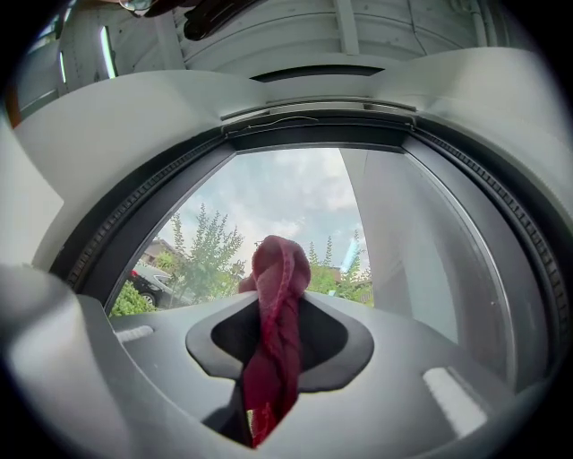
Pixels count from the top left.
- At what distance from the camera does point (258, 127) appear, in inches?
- About 15.2 inches from the camera.
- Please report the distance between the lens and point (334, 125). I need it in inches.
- It's 13.6 inches away.
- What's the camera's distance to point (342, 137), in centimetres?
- I'd estimate 38.2 centimetres.
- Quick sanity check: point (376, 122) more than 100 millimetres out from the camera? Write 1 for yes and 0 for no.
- 1
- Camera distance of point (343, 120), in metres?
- I'd say 0.324 metres.
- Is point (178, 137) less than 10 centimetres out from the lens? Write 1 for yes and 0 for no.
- 0
